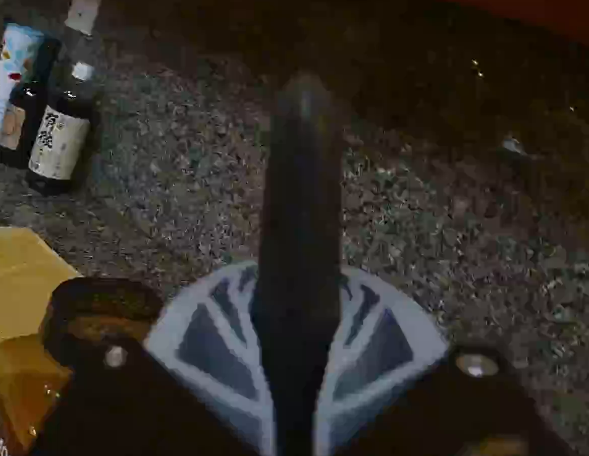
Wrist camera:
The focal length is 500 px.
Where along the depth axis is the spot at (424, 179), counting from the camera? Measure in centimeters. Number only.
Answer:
56.9
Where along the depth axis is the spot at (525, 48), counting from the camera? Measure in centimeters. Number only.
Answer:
50.3
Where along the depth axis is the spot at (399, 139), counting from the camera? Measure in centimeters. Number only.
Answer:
57.5
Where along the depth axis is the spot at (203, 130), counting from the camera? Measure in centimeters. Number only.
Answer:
68.9
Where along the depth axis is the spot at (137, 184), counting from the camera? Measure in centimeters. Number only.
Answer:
74.9
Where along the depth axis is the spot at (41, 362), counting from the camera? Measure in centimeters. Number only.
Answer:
23.7
